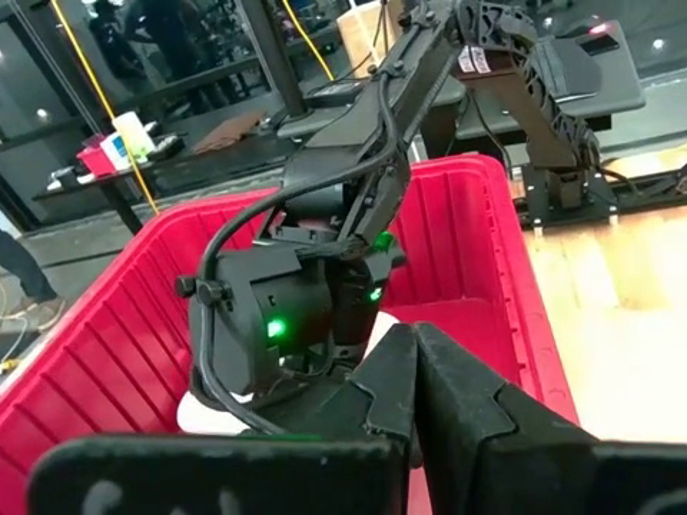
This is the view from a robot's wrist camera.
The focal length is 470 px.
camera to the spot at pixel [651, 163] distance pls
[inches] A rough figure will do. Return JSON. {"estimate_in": 30}
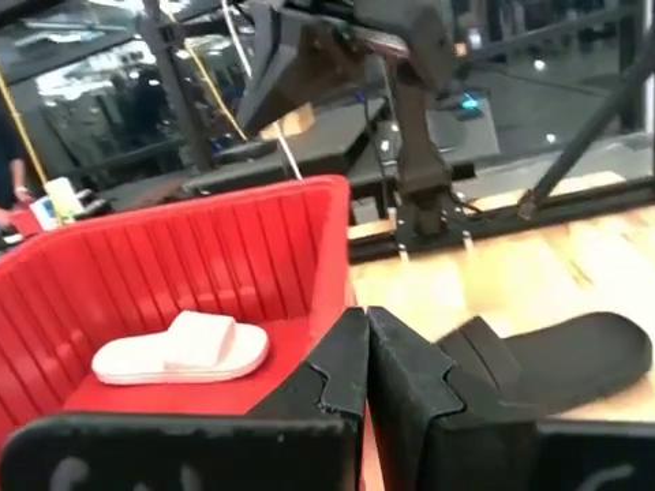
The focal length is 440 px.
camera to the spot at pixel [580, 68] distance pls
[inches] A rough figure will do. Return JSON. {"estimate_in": 136}
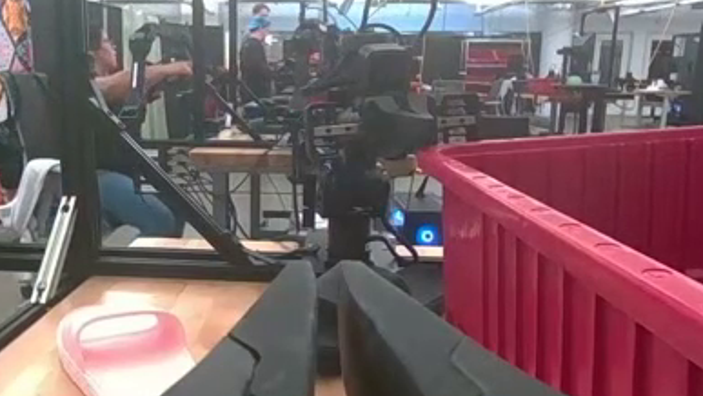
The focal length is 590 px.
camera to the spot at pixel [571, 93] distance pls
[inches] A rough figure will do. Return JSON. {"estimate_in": 210}
